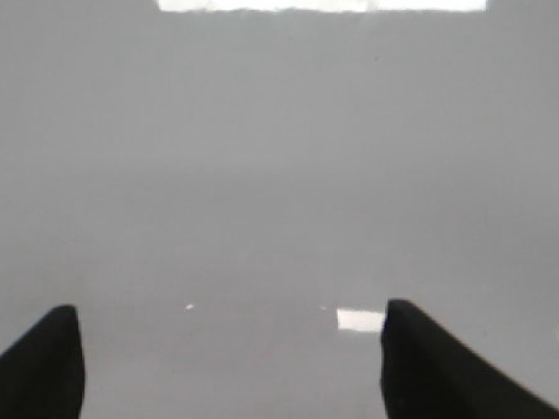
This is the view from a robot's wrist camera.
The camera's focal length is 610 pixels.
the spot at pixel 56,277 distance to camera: 12.4 in
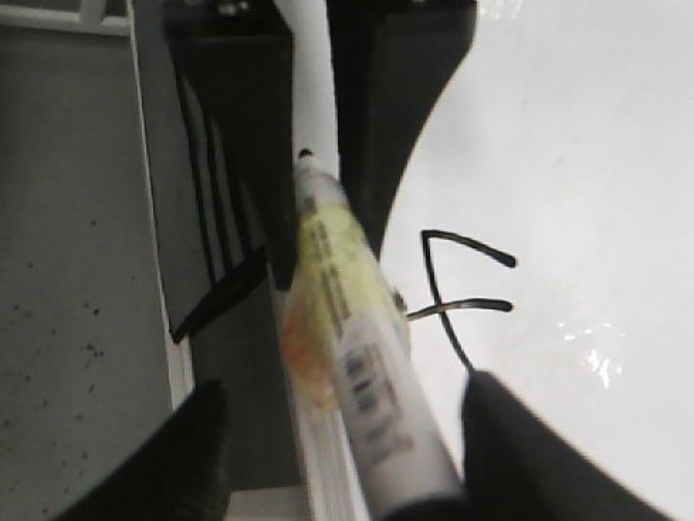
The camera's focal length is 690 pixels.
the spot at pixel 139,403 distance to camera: 43.6 in
